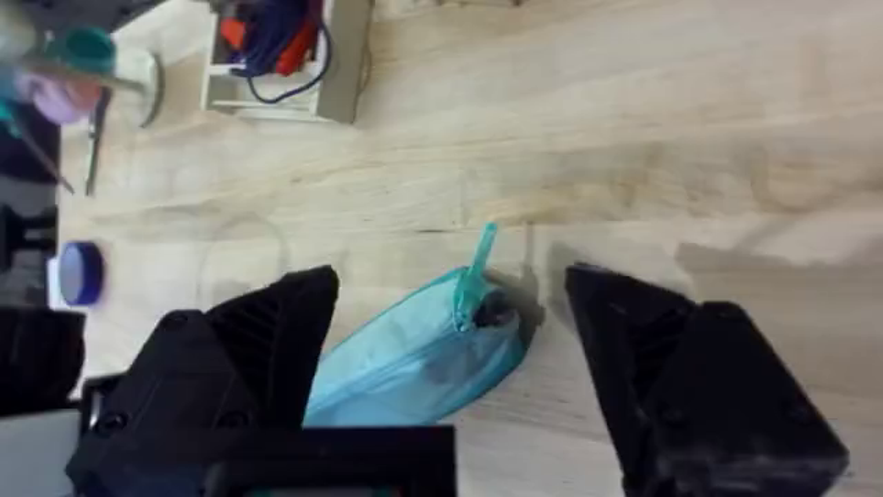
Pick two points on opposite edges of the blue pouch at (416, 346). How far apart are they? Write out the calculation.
True size ≈ 8.6 cm
Endpoints: (387, 309), (464, 407)
Apparent size = √((464 - 387)² + (407 - 309)²) = 125 px
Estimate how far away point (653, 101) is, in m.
0.30
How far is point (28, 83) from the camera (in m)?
0.57
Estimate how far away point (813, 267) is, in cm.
25.2
